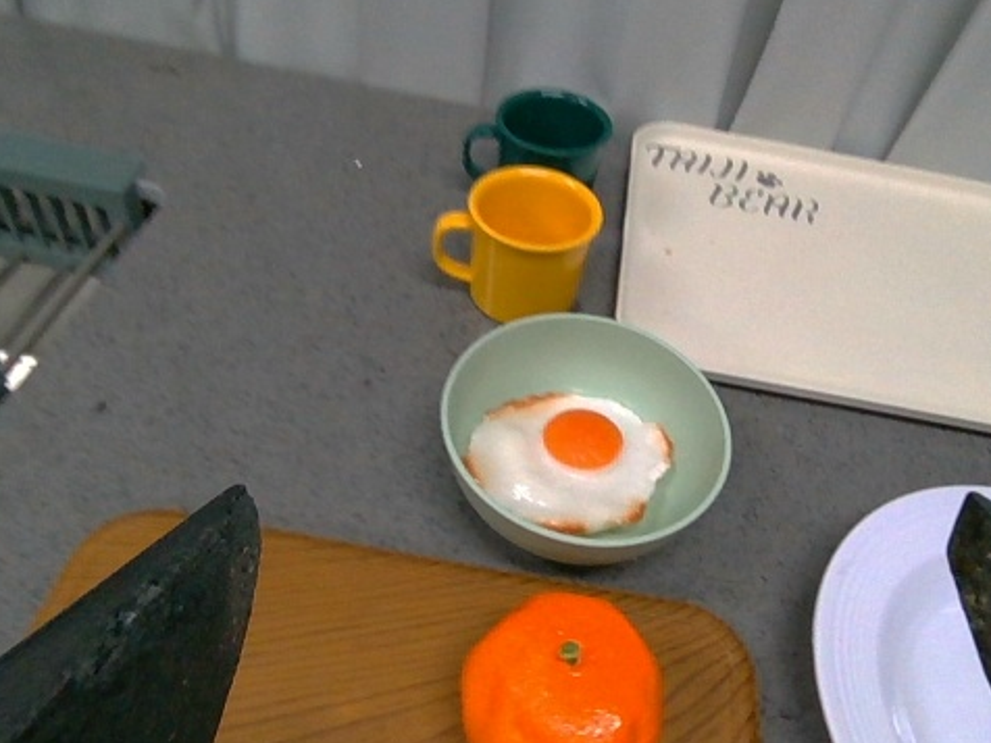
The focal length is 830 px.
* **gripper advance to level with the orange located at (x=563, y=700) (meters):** 0.107
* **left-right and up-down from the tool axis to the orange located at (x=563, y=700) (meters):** right: 0.004; down: 0.170
